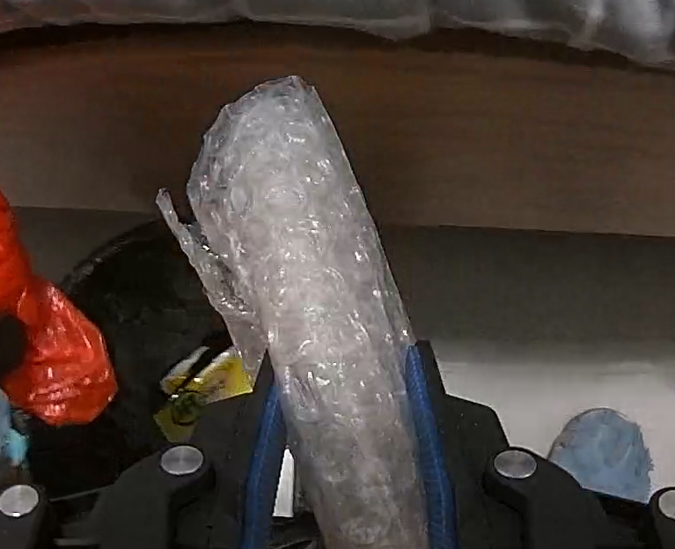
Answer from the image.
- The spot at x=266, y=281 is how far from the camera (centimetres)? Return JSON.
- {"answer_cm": 11.0}
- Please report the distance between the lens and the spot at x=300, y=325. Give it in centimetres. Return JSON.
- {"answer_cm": 10.3}
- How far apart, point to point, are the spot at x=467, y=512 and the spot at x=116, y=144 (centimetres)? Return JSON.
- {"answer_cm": 24.9}
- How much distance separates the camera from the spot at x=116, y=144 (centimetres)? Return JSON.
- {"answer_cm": 25.8}
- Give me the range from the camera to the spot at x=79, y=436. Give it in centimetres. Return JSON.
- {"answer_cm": 36.2}
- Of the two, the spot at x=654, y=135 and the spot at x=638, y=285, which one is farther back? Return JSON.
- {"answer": "spot at x=638, y=285"}
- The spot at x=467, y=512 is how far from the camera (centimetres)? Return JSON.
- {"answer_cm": 7.3}
